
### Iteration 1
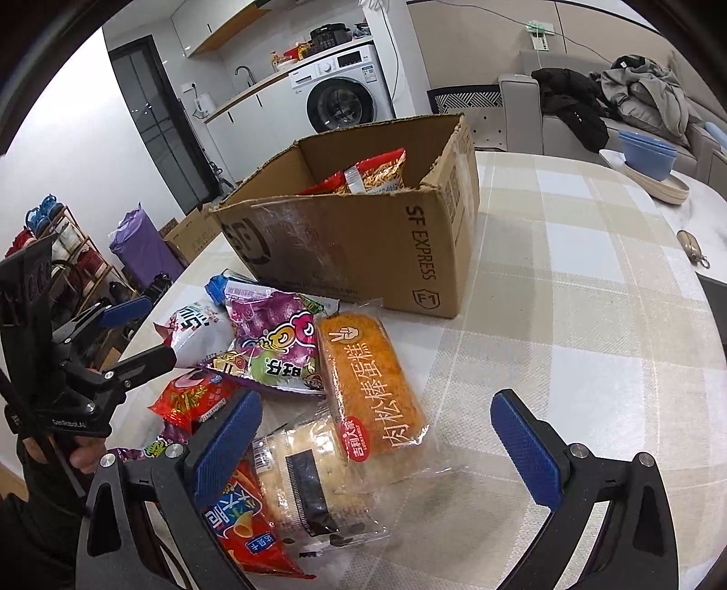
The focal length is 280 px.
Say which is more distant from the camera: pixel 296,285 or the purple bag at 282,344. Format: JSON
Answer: {"result": "pixel 296,285"}
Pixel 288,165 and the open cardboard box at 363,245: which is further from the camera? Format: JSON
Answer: {"result": "pixel 288,165"}

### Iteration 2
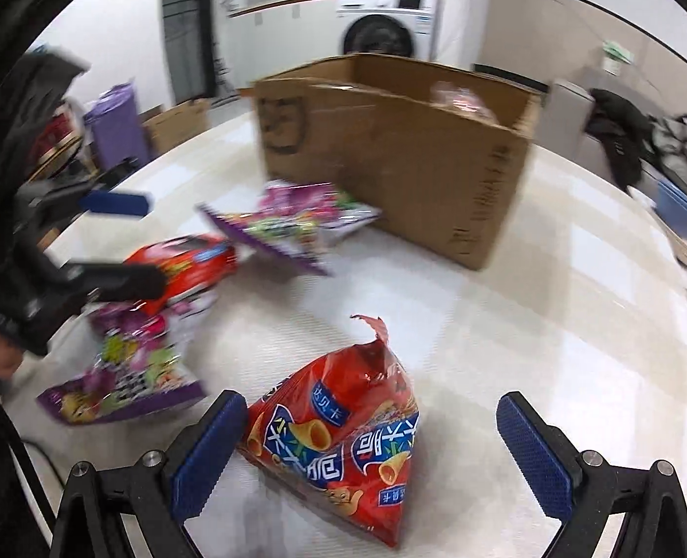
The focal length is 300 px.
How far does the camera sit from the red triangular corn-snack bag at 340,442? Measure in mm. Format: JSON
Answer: {"result_mm": 97}
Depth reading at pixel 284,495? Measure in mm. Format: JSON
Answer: {"result_mm": 115}

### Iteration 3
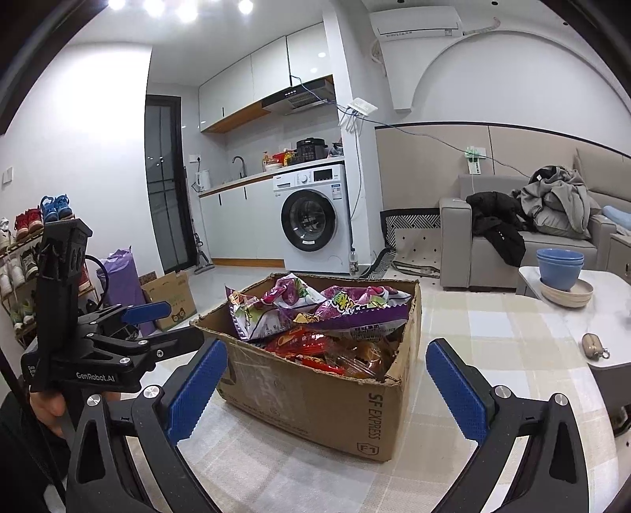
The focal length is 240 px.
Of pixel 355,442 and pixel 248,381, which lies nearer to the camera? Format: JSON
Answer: {"result": "pixel 355,442"}
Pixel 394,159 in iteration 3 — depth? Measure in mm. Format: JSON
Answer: {"result_mm": 2166}
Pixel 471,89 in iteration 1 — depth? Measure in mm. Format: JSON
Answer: {"result_mm": 1587}
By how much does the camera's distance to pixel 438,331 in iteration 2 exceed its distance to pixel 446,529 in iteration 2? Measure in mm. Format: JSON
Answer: {"result_mm": 74}
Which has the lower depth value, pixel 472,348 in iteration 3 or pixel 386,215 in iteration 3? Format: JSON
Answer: {"result": "pixel 472,348 in iteration 3"}
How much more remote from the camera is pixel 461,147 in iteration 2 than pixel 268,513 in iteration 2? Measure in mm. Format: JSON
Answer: {"result_mm": 43}
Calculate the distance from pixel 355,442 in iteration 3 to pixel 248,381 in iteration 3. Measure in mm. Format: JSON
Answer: {"result_mm": 114}
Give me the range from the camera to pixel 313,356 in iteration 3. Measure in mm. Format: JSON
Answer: {"result_mm": 206}
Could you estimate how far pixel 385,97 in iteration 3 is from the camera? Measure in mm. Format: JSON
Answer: {"result_mm": 1906}
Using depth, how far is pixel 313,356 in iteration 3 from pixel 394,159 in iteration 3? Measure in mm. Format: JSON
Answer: {"result_mm": 2402}
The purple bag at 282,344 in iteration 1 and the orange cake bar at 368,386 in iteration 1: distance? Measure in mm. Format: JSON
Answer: {"result_mm": 75}
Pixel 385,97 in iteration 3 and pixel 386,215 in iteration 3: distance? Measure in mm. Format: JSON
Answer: {"result_mm": 1257}
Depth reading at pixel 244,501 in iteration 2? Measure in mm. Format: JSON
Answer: {"result_mm": 111}
